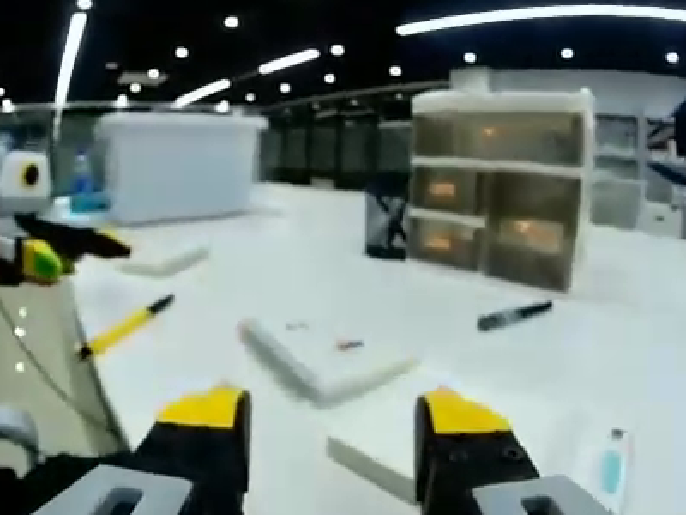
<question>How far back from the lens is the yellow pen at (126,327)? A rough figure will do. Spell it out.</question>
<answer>ten inches</answer>
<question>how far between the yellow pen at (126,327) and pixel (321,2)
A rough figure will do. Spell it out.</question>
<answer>one hundred sixty-five inches</answer>
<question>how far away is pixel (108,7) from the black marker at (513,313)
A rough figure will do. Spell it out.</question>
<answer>one hundred eighty-four inches</answer>
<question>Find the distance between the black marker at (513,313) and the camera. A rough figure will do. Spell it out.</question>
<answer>twelve inches</answer>
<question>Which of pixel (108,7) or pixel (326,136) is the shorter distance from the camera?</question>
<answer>pixel (108,7)</answer>
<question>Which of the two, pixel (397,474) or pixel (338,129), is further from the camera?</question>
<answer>pixel (338,129)</answer>
